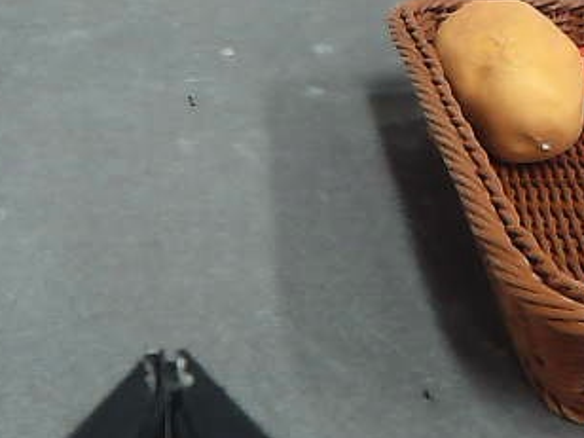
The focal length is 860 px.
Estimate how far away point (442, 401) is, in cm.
29.6
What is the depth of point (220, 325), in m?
0.330
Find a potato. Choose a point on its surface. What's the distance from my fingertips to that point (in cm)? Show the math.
Where the fingertips would meet: at (167, 380), depth ≈ 13.3 cm
Potato: at (514, 71), depth ≈ 38.4 cm
Ahead = object depth − fingertip depth = 38.4 − 13.3 = 25.1 cm
Right of the fingertips ≈ 15.4 cm
Down from the fingertips ≈ -8.7 cm
Distance = √(ahead² + right² + down²) = √(25.1² + 15.4² + (-8.7)²) = 30.7 cm
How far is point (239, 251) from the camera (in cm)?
37.3
